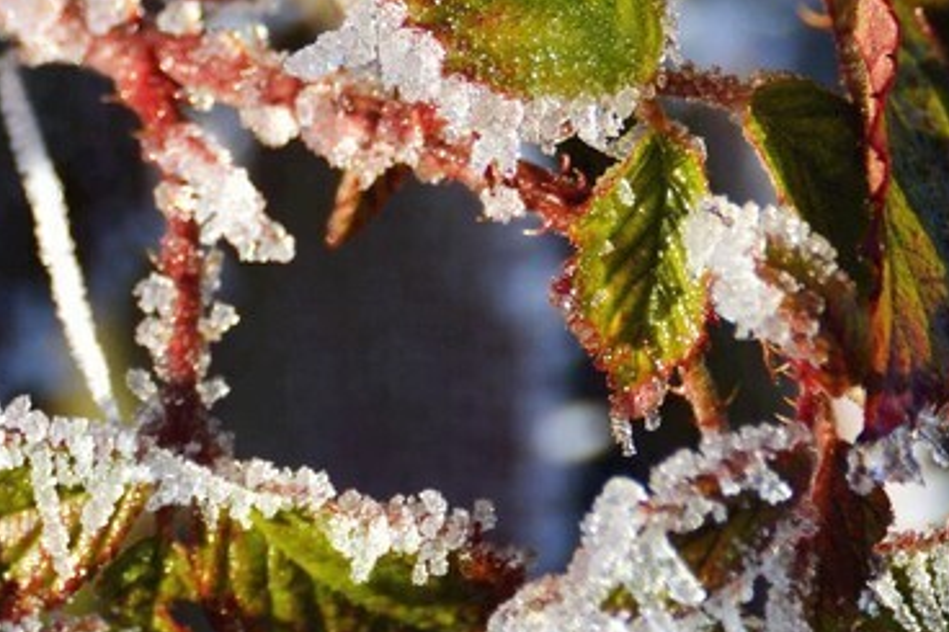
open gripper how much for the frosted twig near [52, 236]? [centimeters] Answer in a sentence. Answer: A gripper closing on the frosted twig near [52, 236] needs an opening of about 0.2 cm.
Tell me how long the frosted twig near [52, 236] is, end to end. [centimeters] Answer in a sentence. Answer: The real-world length of the frosted twig near [52, 236] comes to approximately 2.1 cm.
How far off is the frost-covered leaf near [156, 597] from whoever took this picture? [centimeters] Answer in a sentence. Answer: From the viewpoint of this photo, the frost-covered leaf near [156, 597] is 15.5 cm away.
